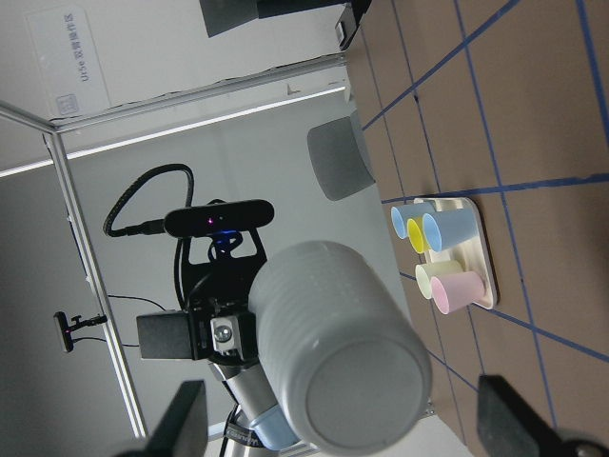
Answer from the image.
The spot at pixel column 37, row 44 is how far from the camera?
A) 420.6 centimetres
B) 240.1 centimetres
B
What is the true 3D distance from the spot at pixel column 252, row 428 to the spot at pixel column 37, row 44?
A) 108.3 centimetres
B) 269.2 centimetres
C) 68.7 centimetres
D) 170.8 centimetres
B
Does the spot at pixel column 63, row 337 fall at a range of less than 200 centimetres from the camera?
A) Yes
B) No
A
